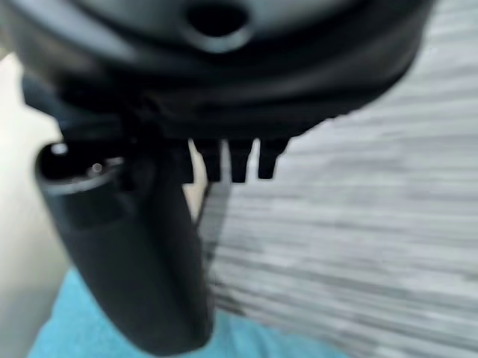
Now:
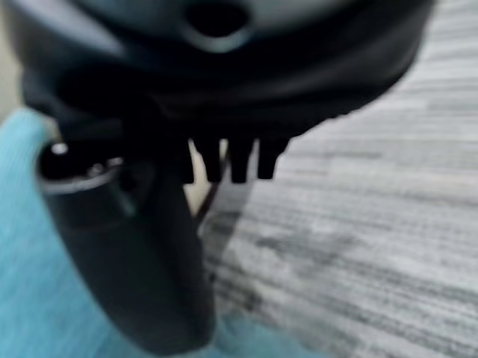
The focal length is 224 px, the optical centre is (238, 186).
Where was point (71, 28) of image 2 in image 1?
on the gripper
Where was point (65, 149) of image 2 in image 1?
on the gripper
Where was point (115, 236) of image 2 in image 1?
on the gripper
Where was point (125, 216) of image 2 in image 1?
on the gripper
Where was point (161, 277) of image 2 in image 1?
on the gripper
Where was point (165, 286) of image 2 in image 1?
on the gripper
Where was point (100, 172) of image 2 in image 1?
on the gripper
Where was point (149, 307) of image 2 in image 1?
on the gripper
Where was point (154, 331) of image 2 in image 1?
on the gripper
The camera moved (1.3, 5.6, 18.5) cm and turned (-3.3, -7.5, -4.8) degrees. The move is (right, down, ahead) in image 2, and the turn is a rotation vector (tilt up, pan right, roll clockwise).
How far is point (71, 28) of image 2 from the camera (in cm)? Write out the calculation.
In image 1: it moves with the camera, so can't triangulate
Estimated depth ~ 3.8 cm
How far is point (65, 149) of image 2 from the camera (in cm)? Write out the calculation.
In image 1: it moves with the camera, so can't triangulate
Estimated depth ~ 5.8 cm
